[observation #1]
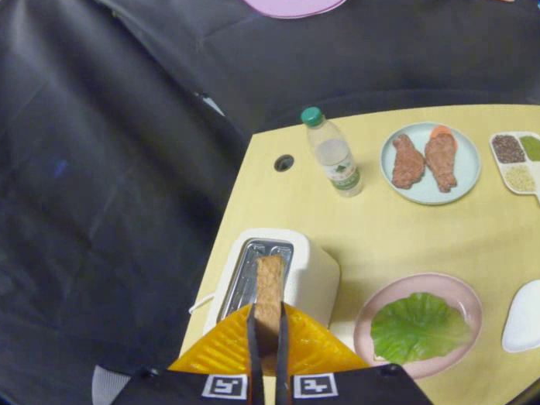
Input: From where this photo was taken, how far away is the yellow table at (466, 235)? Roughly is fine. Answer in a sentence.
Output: The depth is 0.33 meters.
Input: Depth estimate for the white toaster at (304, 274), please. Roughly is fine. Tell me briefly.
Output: Roughly 0.28 meters.
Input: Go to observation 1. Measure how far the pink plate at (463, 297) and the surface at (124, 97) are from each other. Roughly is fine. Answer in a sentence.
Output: The distance is about 0.87 meters.
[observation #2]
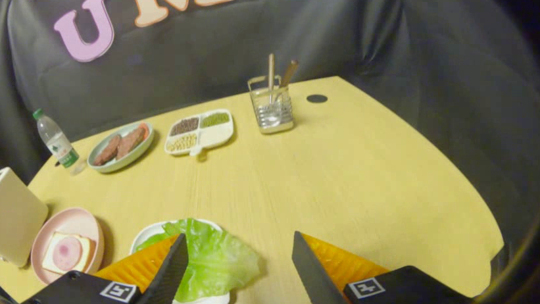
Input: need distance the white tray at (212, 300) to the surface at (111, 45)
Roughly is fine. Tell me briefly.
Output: 0.87 meters or so.
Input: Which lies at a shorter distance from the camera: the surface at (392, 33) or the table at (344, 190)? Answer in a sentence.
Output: It's the table at (344, 190).
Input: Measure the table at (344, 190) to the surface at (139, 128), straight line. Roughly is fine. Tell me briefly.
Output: Straight line: 0.53 meters.
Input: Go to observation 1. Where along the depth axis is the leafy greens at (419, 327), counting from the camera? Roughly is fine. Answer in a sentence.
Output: It's 0.28 meters away.
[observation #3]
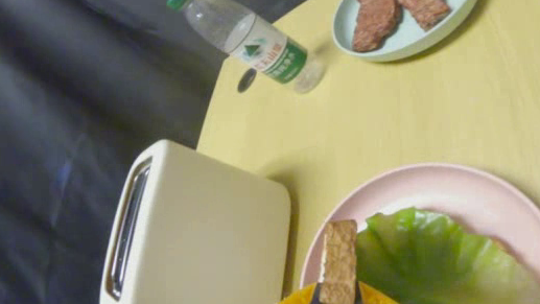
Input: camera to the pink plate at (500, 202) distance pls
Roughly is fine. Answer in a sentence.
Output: It's roughly 0.19 meters from the lens.
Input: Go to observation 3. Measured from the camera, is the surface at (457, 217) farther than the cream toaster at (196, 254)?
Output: no
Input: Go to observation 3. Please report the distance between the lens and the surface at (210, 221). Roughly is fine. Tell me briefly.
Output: About 0.29 meters from the camera.
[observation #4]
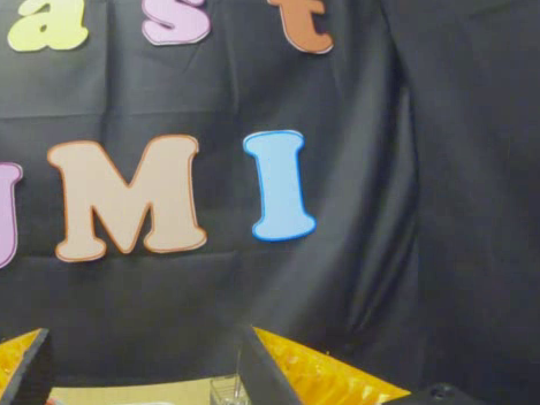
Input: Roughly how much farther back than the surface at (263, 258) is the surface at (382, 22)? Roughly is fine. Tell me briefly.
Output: 0.19 meters behind.
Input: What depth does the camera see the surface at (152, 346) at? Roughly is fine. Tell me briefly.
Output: Close to 0.83 meters.
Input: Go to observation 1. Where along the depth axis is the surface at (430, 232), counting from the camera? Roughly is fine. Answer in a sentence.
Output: It's about 0.38 meters away.
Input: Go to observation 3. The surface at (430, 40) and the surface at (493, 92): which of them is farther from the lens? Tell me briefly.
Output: The surface at (430, 40), by depth.
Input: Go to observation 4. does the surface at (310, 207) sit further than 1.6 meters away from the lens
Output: no
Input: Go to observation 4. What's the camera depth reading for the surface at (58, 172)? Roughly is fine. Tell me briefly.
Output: 0.79 meters.
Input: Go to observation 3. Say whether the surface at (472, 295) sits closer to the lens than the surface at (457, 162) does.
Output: yes
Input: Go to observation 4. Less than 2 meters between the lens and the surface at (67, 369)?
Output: yes
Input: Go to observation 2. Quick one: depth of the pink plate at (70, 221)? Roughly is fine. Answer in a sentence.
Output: It's 0.26 meters away.
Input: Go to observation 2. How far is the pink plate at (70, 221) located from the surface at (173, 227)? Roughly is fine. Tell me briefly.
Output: Looks like 0.26 meters.
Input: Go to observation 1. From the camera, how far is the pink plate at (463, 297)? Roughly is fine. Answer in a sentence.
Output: It's about 0.27 meters away.
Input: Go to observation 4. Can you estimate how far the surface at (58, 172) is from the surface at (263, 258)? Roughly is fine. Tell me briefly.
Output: 0.56 meters or so.
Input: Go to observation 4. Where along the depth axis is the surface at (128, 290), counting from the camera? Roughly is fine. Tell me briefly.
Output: Maybe 0.82 meters.
